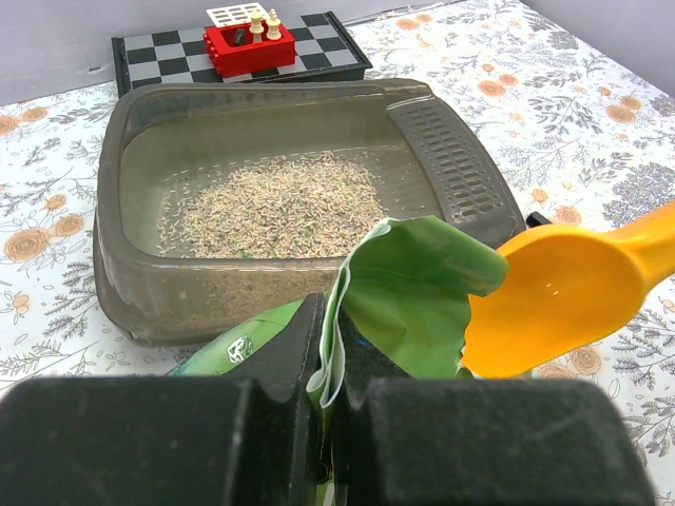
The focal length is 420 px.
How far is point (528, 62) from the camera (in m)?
0.643
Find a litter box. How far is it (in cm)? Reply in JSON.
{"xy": [176, 137], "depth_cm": 43.1}
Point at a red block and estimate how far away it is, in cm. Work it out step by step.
Position in the image: (233, 60)
Opposite edges: (208, 54), (292, 37)
Size in the image = sqrt((292 - 208)^2 + (54 - 37)^2) = 86 px
Real size: about 10.7 cm
Depth = focal length * real size / size in the image = 420 * 10.7 / 86 = 52.3 cm
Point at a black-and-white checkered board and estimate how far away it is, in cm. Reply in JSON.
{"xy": [167, 57], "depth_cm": 52.7}
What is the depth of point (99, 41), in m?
0.546
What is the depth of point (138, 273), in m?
0.260
